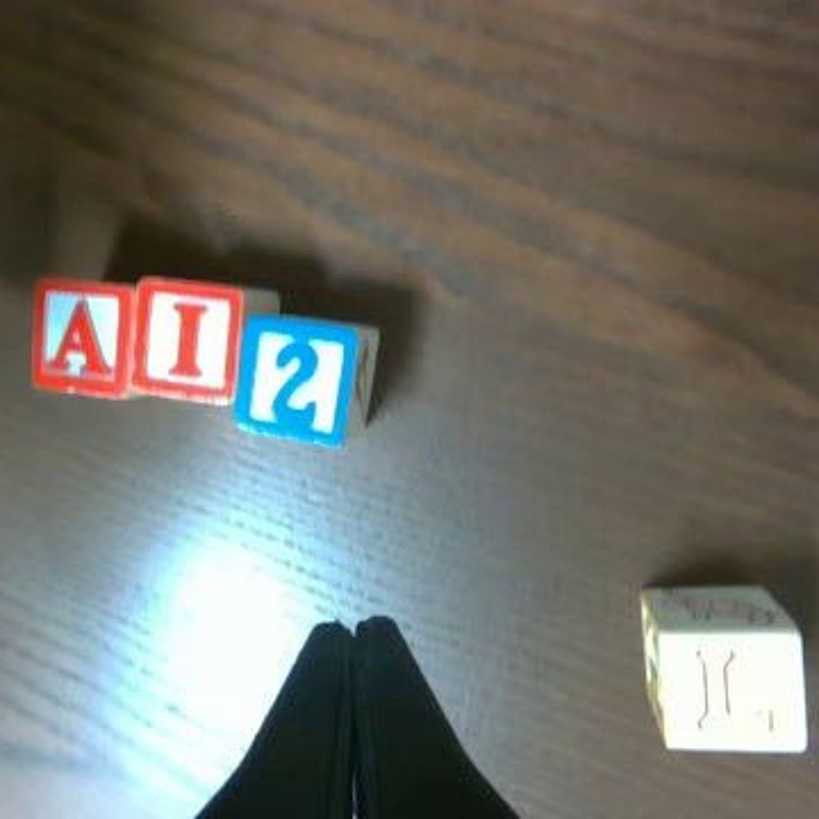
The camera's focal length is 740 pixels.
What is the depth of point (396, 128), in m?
0.20
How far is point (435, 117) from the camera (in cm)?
20.0
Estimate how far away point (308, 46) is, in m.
0.21
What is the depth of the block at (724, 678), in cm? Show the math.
Actual size ~ 3.8 cm
Endpoints: (720, 588), (728, 750)
Apparent size = sqrt((728 - 720)**2 + (750 - 588)**2) = 162 px
Distance = focal length * actual size / apparent size = 740 * 3.8 / 162 = 17.4 cm
